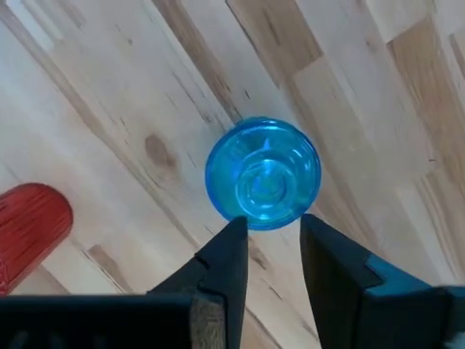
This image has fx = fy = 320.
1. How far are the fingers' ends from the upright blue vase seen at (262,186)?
About 6.5 centimetres
